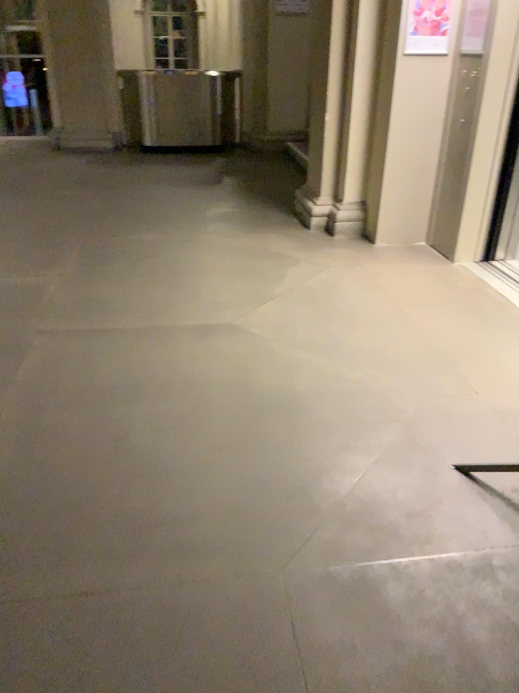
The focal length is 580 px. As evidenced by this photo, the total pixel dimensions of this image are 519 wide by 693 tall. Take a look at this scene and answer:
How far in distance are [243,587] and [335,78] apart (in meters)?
3.97

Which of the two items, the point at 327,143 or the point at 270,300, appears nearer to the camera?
the point at 270,300

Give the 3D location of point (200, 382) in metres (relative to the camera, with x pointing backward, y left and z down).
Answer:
(-2.66, 0.27, 0.20)

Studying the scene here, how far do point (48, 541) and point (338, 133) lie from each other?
151 inches

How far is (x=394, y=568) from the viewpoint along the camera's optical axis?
68.0 inches

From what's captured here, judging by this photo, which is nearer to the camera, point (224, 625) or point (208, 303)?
point (224, 625)

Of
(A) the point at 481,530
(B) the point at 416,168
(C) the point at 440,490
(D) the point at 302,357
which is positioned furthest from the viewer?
(B) the point at 416,168

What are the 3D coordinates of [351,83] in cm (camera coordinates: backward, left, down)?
(-436, -70, -193)

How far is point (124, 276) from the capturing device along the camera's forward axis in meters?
3.81

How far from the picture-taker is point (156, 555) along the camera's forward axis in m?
1.76

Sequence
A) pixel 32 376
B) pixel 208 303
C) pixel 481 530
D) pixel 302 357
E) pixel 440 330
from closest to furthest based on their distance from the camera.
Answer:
pixel 481 530 < pixel 32 376 < pixel 302 357 < pixel 440 330 < pixel 208 303

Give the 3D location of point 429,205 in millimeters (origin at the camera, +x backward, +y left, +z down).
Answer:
(-4430, -1316, -1021)

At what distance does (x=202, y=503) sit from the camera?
1.96m

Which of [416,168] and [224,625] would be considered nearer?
[224,625]

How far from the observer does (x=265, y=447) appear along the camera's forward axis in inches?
88.3

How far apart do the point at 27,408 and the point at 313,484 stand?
4.11 feet

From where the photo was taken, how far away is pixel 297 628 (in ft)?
5.07

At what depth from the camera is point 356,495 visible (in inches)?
79.1

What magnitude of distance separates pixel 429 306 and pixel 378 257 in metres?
0.90

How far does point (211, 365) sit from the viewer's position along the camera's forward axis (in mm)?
2795

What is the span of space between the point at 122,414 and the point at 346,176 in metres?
3.02

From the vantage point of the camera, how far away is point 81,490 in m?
2.00

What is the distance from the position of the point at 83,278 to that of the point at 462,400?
246cm
